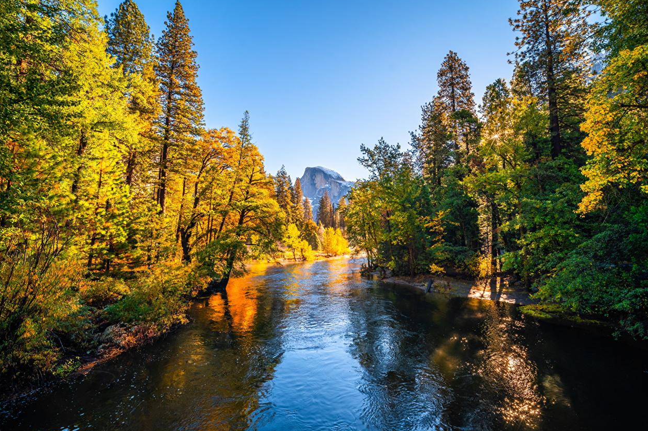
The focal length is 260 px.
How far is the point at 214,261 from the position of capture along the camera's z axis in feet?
67.0

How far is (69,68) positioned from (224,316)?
1458 cm

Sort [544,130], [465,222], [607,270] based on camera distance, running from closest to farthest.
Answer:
[607,270]
[544,130]
[465,222]

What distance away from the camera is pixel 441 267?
2832 centimetres

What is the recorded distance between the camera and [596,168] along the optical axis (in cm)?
917

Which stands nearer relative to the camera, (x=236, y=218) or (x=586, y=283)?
(x=586, y=283)

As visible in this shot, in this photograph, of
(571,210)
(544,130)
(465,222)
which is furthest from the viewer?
(465,222)

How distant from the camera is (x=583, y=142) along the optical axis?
9.51 metres

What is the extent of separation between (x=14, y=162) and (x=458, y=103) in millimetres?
36586

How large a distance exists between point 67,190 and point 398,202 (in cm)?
2527

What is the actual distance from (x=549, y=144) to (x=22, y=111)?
28430 mm

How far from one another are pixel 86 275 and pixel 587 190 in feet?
76.5

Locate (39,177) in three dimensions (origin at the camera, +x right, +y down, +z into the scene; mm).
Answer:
(-10753, -1439, 9847)

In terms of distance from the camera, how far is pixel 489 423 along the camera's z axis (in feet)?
22.5

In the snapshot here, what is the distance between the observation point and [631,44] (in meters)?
9.52

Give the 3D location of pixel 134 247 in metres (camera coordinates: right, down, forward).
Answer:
(-11.26, 1.90, 15.40)

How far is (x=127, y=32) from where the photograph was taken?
19233mm

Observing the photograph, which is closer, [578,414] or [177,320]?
[578,414]

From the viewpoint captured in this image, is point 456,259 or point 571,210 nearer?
point 571,210

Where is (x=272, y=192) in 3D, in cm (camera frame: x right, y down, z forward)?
(-725, -326, 3657)

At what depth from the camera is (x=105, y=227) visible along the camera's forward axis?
1367 centimetres

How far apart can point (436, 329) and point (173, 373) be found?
41.3 ft

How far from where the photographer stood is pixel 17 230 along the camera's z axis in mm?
8182
